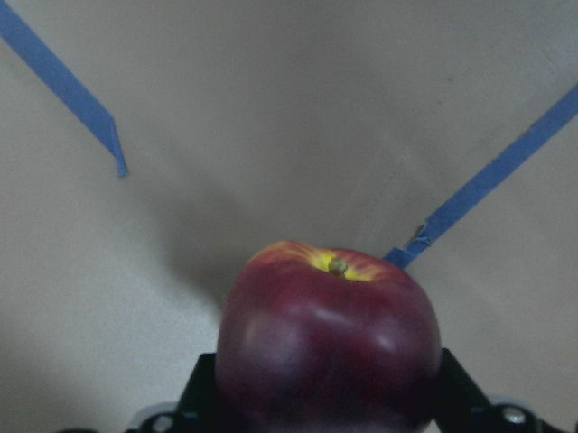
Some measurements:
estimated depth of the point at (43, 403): 17 centimeters
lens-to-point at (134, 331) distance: 17 centimeters
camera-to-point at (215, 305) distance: 17 centimeters
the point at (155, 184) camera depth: 16 centimeters
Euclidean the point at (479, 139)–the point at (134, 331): 16 centimeters
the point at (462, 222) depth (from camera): 18 centimeters
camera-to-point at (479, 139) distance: 17 centimeters
